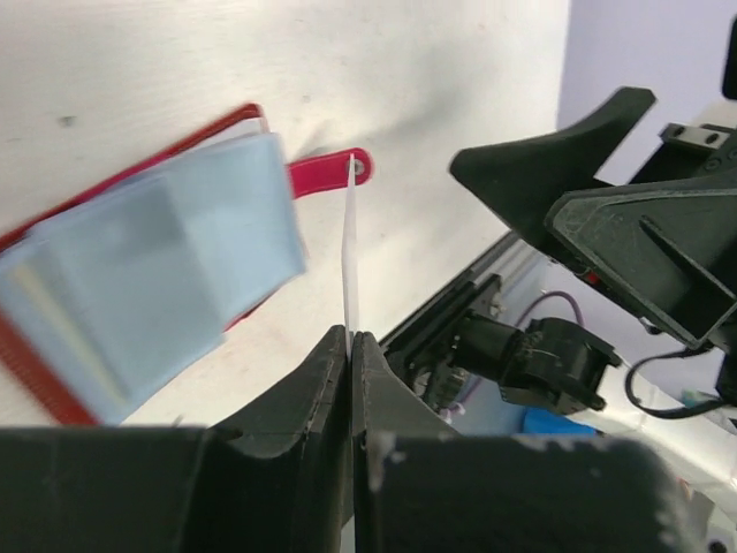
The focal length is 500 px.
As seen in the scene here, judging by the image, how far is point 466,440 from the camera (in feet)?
0.107

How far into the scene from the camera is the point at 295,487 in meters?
0.055

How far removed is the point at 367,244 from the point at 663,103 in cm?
44.5

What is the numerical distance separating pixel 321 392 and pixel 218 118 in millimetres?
191

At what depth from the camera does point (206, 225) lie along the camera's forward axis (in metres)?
0.243

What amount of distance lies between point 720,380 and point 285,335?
0.273 meters

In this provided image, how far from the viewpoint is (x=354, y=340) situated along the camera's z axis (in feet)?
0.441

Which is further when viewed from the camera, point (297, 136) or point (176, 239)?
point (297, 136)

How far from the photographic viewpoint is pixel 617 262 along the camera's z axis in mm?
183

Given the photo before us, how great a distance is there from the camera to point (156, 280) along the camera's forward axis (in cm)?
22.6

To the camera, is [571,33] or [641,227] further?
[571,33]

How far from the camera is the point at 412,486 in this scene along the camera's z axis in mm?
30

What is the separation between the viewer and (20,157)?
0.599ft

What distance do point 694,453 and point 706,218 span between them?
34.0 cm

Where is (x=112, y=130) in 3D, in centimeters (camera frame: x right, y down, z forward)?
(-10.6, -6.0, 20.6)

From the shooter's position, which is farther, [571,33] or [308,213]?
[571,33]

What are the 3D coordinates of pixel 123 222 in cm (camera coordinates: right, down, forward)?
(-10.2, -2.2, 20.8)

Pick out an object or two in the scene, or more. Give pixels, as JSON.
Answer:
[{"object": "card", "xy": [350, 259]}]
